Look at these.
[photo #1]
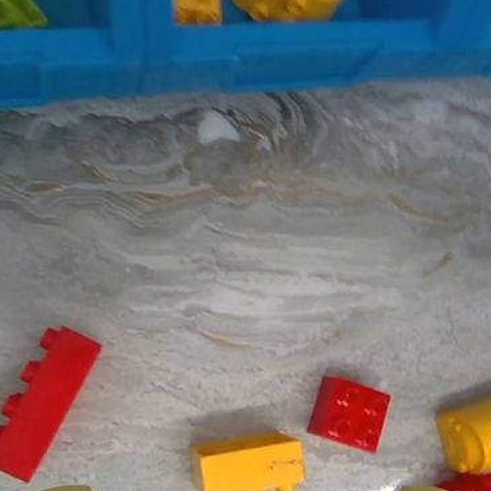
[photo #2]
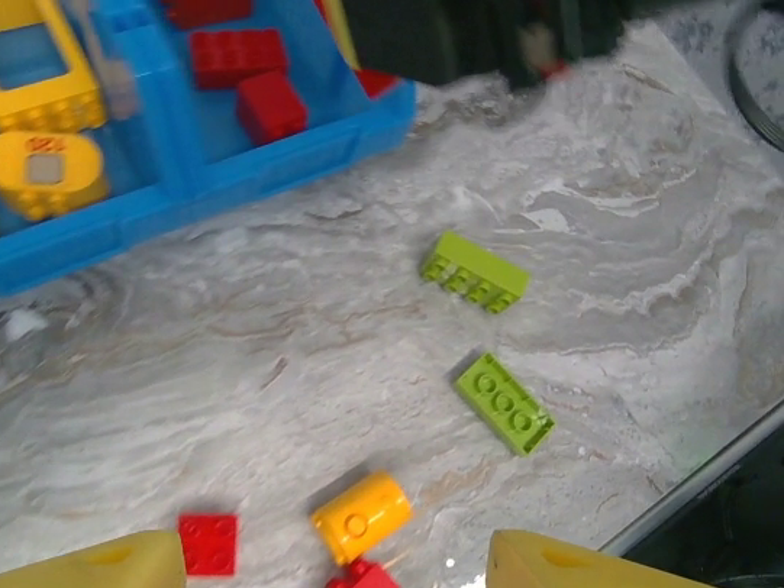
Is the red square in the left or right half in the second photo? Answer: left
